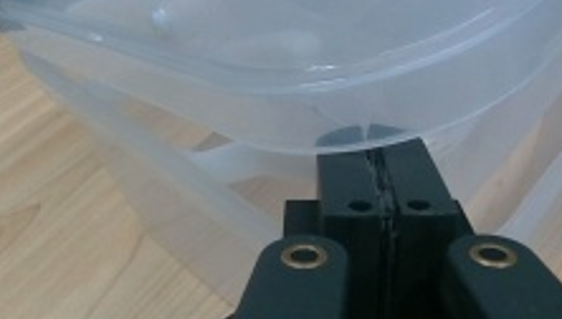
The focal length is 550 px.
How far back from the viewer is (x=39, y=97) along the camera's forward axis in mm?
353

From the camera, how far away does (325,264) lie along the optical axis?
74mm

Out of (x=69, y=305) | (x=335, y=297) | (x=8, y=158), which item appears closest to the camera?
(x=335, y=297)

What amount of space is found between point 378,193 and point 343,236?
0.037 ft

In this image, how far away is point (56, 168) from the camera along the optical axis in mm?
306

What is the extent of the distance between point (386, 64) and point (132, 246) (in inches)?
7.44

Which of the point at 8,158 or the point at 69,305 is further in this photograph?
the point at 8,158

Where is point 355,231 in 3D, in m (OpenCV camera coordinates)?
(0.012, 0.011, 0.084)

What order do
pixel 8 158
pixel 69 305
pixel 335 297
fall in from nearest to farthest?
pixel 335 297, pixel 69 305, pixel 8 158

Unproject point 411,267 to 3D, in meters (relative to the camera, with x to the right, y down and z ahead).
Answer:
(0.020, 0.017, 0.084)

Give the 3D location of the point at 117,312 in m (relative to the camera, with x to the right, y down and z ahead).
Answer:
(-0.068, 0.065, 0.235)

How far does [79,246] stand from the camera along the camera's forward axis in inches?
10.43

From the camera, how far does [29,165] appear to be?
12.24 inches

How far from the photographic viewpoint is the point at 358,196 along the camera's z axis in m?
0.089

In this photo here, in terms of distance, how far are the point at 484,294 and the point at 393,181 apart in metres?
0.031

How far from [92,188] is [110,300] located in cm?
7.1

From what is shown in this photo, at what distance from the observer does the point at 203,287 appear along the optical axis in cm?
23.7

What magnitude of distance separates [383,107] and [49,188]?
237 mm

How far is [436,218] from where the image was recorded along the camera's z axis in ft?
0.267

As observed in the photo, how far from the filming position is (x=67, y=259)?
26.0cm

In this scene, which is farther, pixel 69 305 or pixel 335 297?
pixel 69 305
